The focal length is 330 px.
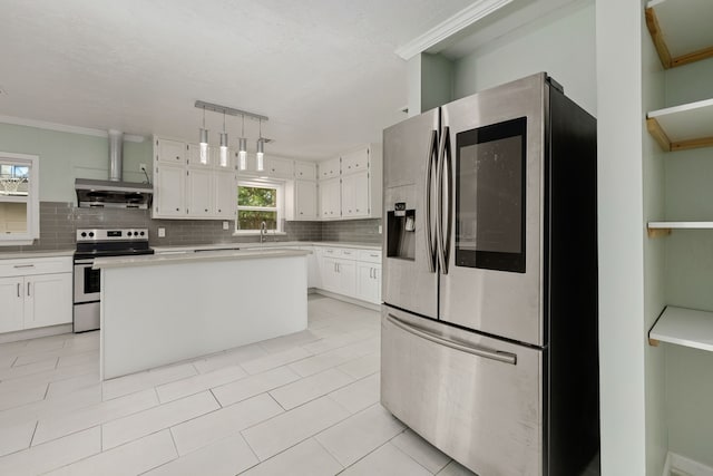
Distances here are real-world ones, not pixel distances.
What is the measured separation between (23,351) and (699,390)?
17.0 ft

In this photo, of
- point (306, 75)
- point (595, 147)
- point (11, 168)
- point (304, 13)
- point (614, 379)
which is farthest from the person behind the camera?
point (11, 168)

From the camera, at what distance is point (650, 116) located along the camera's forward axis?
1.21 metres

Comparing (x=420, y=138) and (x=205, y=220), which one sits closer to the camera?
(x=420, y=138)

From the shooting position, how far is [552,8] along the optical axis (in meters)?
1.95

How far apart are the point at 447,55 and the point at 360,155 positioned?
2.97 metres

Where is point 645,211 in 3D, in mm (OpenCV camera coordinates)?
(1080, -100, 1217)

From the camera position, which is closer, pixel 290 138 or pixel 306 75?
pixel 306 75

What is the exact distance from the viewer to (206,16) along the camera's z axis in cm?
204

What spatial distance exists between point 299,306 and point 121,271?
1737 mm

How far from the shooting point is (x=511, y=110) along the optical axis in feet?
4.53

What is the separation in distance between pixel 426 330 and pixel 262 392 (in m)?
1.39

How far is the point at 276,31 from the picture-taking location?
2.21 m

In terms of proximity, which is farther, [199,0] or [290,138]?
[290,138]

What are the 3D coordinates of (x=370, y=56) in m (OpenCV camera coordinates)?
(0.11, -1.41, 2.53)

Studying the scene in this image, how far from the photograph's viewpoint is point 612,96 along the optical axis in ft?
4.04

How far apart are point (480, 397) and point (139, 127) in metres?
4.84

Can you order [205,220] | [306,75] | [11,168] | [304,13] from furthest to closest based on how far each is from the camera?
[205,220], [11,168], [306,75], [304,13]

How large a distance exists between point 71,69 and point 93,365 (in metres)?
2.52

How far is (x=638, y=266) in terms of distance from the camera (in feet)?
3.93

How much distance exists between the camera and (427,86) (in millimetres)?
2391

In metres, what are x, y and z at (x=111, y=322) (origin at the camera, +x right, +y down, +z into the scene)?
(-1.97, 0.68, 2.62)

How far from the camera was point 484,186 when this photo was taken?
1.50 metres
